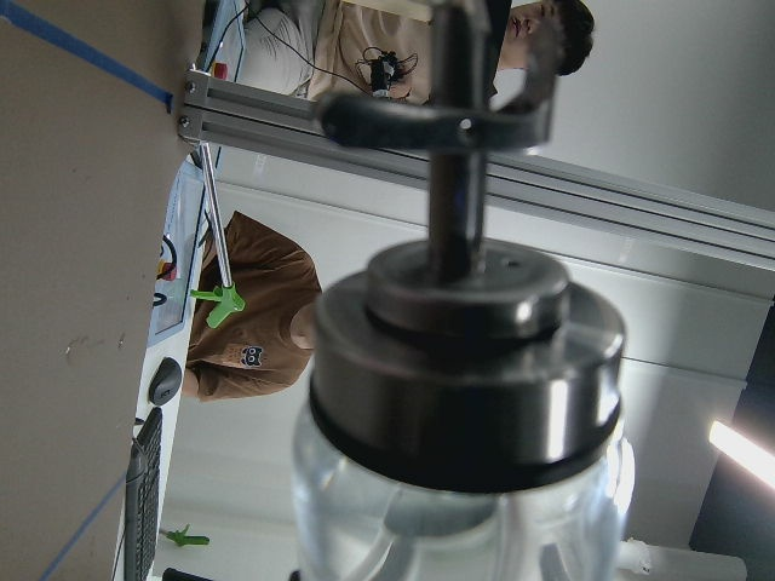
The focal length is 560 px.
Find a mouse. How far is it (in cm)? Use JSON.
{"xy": [165, 384], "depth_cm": 105.9}
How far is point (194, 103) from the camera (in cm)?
53.7
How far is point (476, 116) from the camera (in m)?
0.18
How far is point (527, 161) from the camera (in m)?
0.58
